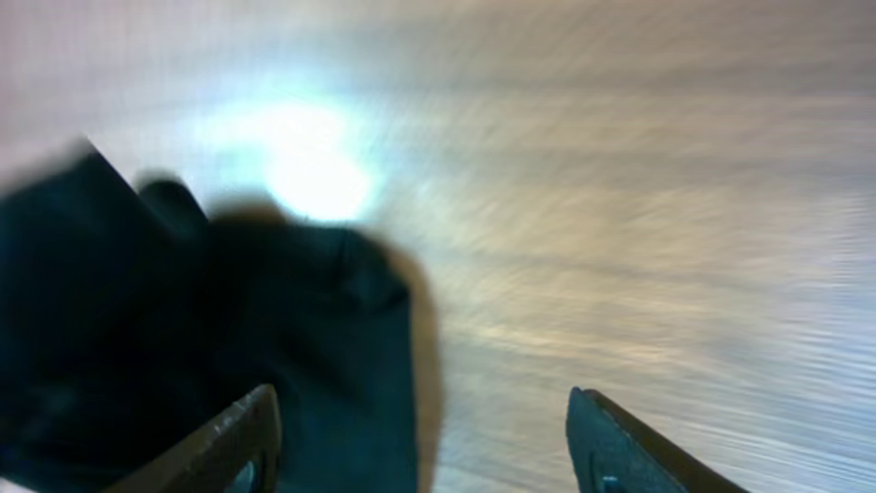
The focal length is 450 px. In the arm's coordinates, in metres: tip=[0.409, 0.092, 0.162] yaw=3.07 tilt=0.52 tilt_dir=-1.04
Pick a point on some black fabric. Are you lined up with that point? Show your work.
Black fabric: at (153, 269)
Going straight down, the gripper lands at: (527, 304)
Offset right in the picture ≈ -0.210 m
Offset up in the picture ≈ 0.019 m
Picture right, in the arm's axes = (cos(yaw), sin(yaw)) = (cos(3.07), sin(3.07)) = (-0.997, 0.072)
Picture up, in the arm's axes = (-sin(yaw), cos(yaw)) = (-0.072, -0.997)
Move = offset right · picture right + offset up · picture up = -0.210 · (-0.997, 0.072) + 0.019 · (-0.072, -0.997) = (0.208, -0.034) m
Target = tip + move = (0.409, 0.092) + (0.208, -0.034) = (0.617, 0.058) m
Distance to move = √(0.208² + (-0.034)²) = 0.211 m
Lined up (within 0.02 m)? 0.211 ≥ 0.02, so no
